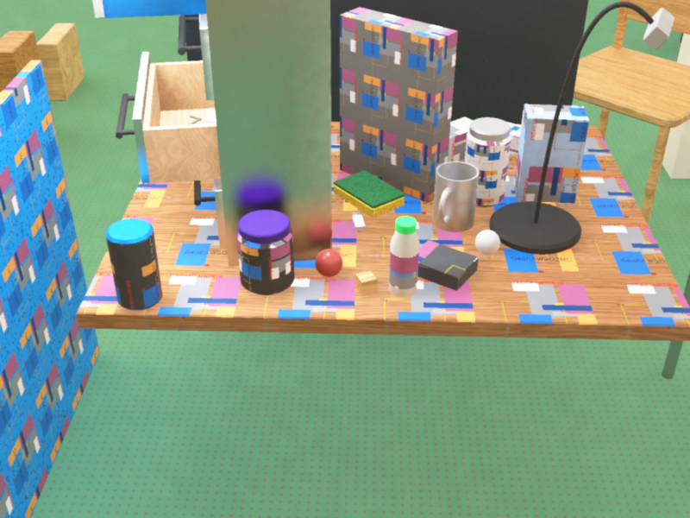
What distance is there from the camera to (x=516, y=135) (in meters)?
1.668

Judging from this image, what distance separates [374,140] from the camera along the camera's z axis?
1.531 metres

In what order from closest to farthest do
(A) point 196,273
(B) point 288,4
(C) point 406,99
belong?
(B) point 288,4, (A) point 196,273, (C) point 406,99

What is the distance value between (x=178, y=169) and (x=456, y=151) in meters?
0.587

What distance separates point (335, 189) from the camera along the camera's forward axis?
5.038ft

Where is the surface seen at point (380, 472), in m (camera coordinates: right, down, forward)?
(0.078, 0.464, 1.856)

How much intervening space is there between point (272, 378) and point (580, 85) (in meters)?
1.236

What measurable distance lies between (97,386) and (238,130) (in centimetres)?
108.9

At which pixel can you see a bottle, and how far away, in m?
(404, 258), 1.241 m

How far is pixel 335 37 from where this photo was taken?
198.7 centimetres

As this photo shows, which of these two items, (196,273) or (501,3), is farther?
(501,3)

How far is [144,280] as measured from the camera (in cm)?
122.3

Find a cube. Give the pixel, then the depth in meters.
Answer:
[366,283], 1.272 meters

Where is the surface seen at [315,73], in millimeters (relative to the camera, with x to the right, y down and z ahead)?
(-42, -259, 1194)

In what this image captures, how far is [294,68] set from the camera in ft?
3.889

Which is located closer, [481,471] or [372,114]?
[372,114]

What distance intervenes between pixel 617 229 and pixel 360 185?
44.7 centimetres

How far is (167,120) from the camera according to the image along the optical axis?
1.460 meters

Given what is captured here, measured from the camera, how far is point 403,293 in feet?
4.184
